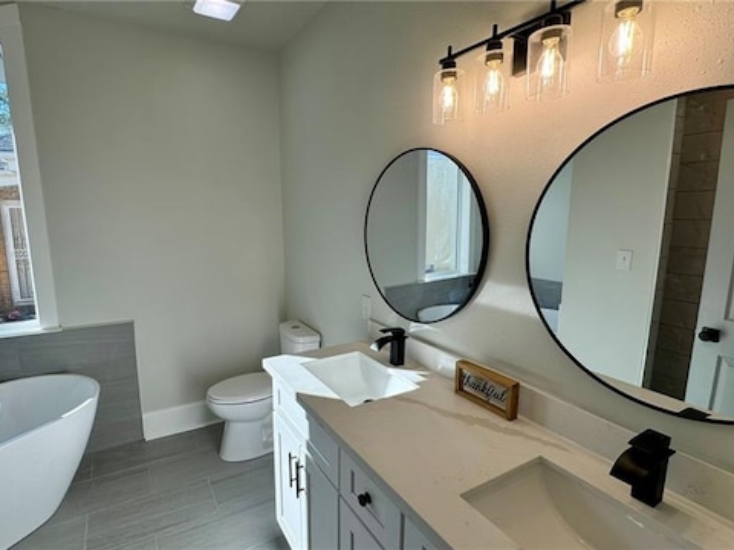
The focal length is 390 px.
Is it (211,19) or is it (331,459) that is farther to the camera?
(211,19)

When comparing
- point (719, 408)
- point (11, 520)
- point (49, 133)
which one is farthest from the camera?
point (49, 133)

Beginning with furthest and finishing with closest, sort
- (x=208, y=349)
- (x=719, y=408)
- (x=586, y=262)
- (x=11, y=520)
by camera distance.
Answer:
(x=208, y=349) > (x=11, y=520) > (x=586, y=262) > (x=719, y=408)

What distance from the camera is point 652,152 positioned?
99 centimetres

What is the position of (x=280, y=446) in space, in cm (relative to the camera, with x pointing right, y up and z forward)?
(-39, -76, 168)

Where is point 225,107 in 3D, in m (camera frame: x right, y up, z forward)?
(-1.00, 1.17, 2.63)

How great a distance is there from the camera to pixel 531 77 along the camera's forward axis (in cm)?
113

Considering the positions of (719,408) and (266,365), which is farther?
(266,365)

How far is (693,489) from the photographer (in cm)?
92

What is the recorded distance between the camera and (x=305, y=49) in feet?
7.82

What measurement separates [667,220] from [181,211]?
2571mm

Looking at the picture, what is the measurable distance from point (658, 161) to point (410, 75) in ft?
3.22

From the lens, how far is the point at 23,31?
1989mm

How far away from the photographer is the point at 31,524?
1.78 metres

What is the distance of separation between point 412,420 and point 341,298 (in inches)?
44.5

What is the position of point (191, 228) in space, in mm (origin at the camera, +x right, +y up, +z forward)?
(-1245, 329, 2621)

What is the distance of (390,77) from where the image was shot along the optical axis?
171 cm

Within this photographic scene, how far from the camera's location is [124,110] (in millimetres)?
2311

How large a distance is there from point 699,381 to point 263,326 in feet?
8.51

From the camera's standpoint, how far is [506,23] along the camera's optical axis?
122cm

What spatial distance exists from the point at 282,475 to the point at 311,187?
1.66 metres

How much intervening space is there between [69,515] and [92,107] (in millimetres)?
2330
